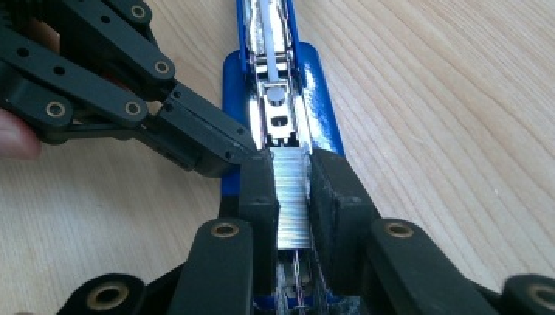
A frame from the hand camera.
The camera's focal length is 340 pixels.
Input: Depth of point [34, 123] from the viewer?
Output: 9.5cm
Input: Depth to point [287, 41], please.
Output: 14.4cm
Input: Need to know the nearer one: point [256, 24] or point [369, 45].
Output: point [256, 24]
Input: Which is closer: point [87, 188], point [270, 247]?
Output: point [270, 247]
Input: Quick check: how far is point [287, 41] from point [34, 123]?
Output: 9.8cm
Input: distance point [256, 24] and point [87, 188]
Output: 11.0cm
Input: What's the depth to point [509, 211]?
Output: 14.6cm
